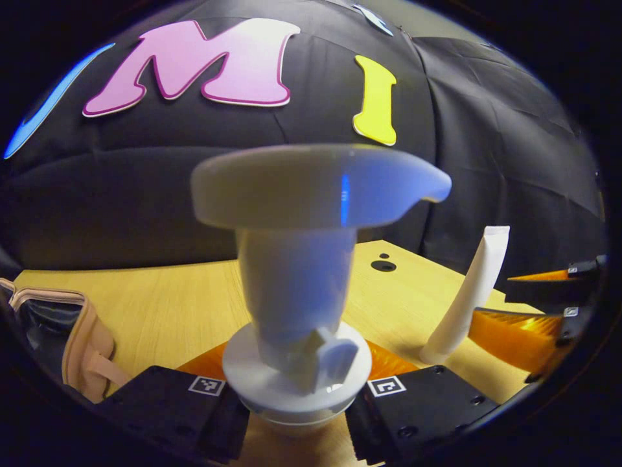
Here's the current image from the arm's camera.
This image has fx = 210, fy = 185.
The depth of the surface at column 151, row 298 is 0.233 m.
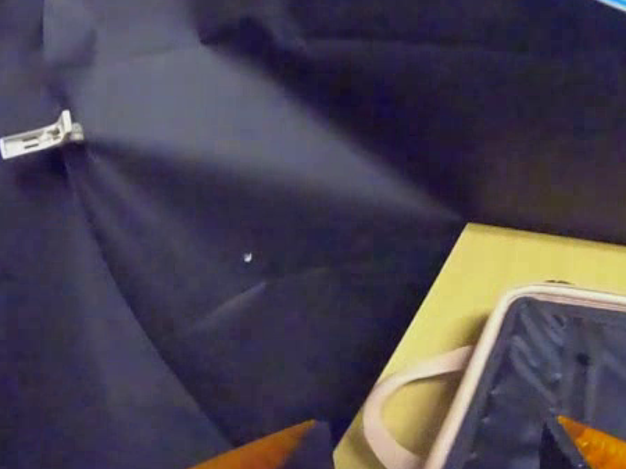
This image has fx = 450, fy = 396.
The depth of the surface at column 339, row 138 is 0.492 m.
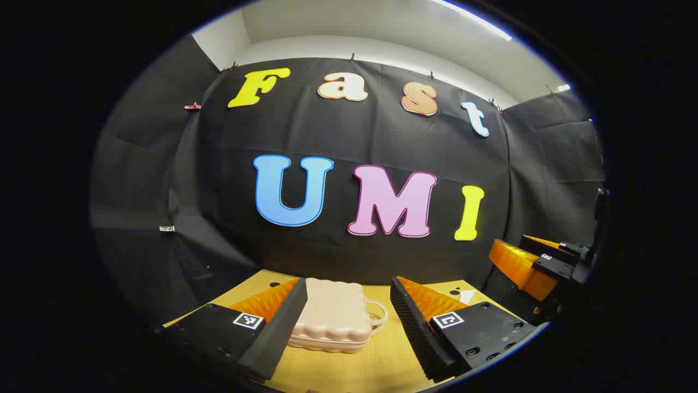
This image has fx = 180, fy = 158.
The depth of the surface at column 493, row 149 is 0.704 m.
